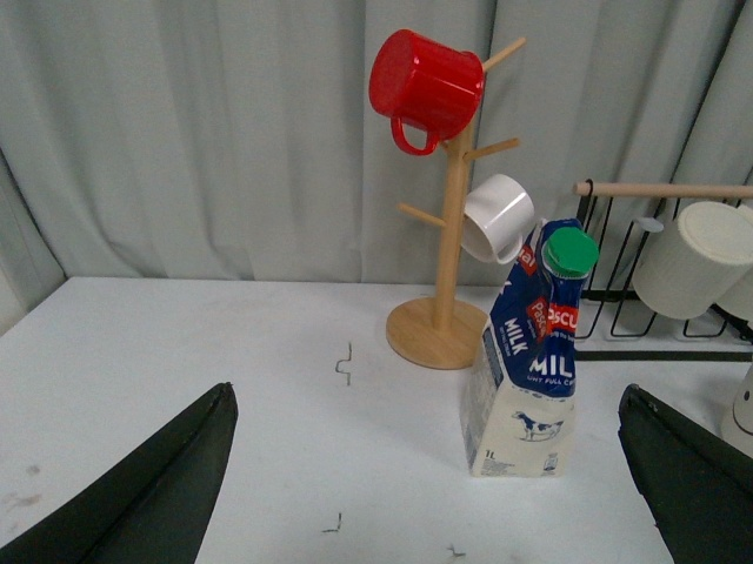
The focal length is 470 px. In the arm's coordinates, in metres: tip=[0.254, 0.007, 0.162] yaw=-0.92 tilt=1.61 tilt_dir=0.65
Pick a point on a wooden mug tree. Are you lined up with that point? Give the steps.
Wooden mug tree: at (432, 331)
Where the gripper would land if lowered straight down: below the picture
Gap right in the picture ≈ 0.061 m
Gap up in the picture ≈ 0.362 m
Picture right, in the arm's axes = (cos(yaw), sin(yaw)) = (cos(-0.92), sin(-0.92)) = (0.606, -0.796)
Picture up, in the arm's axes = (-sin(yaw), cos(yaw)) = (0.796, 0.606)
Move = gap right × picture right + gap up × picture up = 0.061 × (0.606, -0.796) + 0.362 × (0.796, 0.606) = (0.325, 0.171) m
New position = tip + move = (0.254, 0.007) + (0.325, 0.171) = (0.579, 0.178) m
Distance to move = √(0.325² + 0.171²) = 0.367 m
Lined up (within 0.02 m)? 0.367 ≥ 0.02, so no
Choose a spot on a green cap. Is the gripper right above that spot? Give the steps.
Green cap: at (571, 252)
Where the gripper would land if lowered straight down: below the picture
Gap right in the picture ≈ 0.110 m
Gap up in the picture ≈ 0.181 m
Picture right, in the arm's axes = (cos(yaw), sin(yaw)) = (cos(-0.92), sin(-0.92)) = (0.606, -0.796)
Picture up, in the arm's axes = (-sin(yaw), cos(yaw)) = (0.796, 0.606)
Move = gap right × picture right + gap up × picture up = 0.110 × (0.606, -0.796) + 0.181 × (0.796, 0.606) = (0.211, 0.022) m
New position = tip + move = (0.254, 0.007) + (0.211, 0.022) = (0.465, 0.029) m
Distance to move = √(0.211² + 0.022²) = 0.212 m
Lined up (within 0.02 m)? 0.212 ≥ 0.02, so no
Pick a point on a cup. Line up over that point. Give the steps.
Cup: at (425, 82)
Where the gripper would land if lowered straight down: below the picture
Gap right in the picture ≈ 0.026 m
Gap up in the picture ≈ 0.301 m
Picture right, in the arm's axes = (cos(yaw), sin(yaw)) = (cos(-0.92), sin(-0.92)) = (0.606, -0.796)
Picture up, in the arm's axes = (-sin(yaw), cos(yaw)) = (0.796, 0.606)
Move = gap right × picture right + gap up × picture up = 0.026 × (0.606, -0.796) + 0.301 × (0.796, 0.606) = (0.255, 0.162) m
New position = tip + move = (0.254, 0.007) + (0.255, 0.162) = (0.509, 0.169) m
Distance to move = √(0.255² + 0.162²) = 0.302 m
Lined up to begin with (within 0.02 m)? 0.302 ≥ 0.02, so no
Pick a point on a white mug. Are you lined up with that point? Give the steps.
White mug: at (701, 253)
Where the gripper would land if lowered straight down: below the picture
Gap right in the picture ≈ 0.280 m
Gap up in the picture ≈ 0.297 m
Picture right, in the arm's axes = (cos(yaw), sin(yaw)) = (cos(-0.92), sin(-0.92)) = (0.606, -0.796)
Picture up, in the arm's axes = (-sin(yaw), cos(yaw)) = (0.796, 0.606)
Move = gap right × picture right + gap up × picture up = 0.280 × (0.606, -0.796) + 0.297 × (0.796, 0.606) = (0.406, -0.043) m
New position = tip + move = (0.254, 0.007) + (0.406, -0.043) = (0.660, -0.036) m
Distance to move = √(0.406² + (-0.043)²) = 0.408 m
Lined up (within 0.02 m)? 0.408 ≥ 0.02, so no
